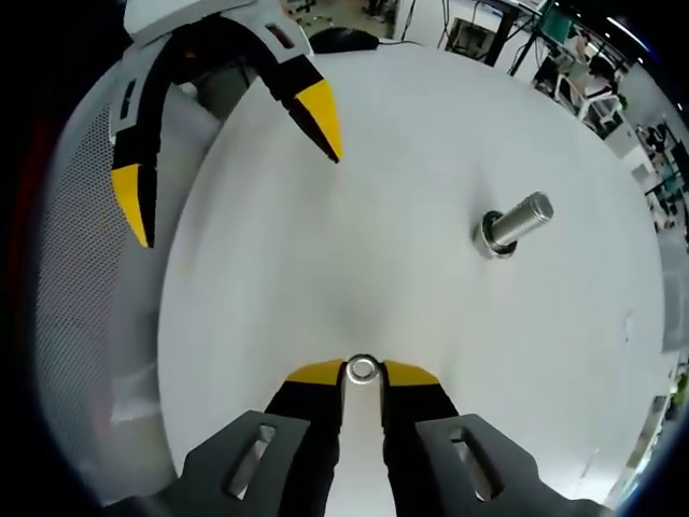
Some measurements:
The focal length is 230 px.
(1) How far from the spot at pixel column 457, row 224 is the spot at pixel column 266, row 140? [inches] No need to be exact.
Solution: Roughly 7 in.
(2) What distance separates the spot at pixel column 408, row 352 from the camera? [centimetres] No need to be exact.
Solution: Roughly 14 cm.
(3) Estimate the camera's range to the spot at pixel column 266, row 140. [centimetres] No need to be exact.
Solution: Roughly 18 cm.
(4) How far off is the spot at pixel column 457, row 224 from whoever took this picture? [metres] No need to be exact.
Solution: Roughly 0.16 m.
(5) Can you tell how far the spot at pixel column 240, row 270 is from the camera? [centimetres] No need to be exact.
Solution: Roughly 15 cm.
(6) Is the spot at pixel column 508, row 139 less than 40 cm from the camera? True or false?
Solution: True.
